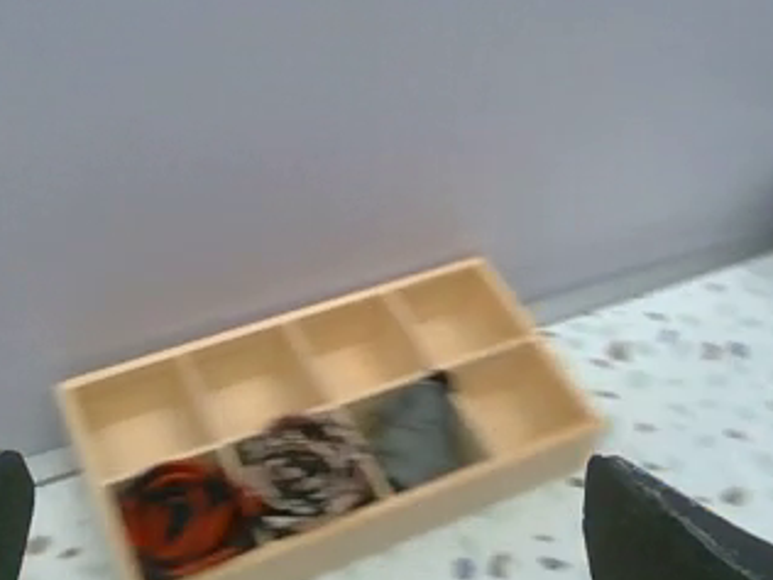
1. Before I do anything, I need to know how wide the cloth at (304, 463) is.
Approximately 6.9 cm.
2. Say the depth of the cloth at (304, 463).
Approximately 56.0 cm.
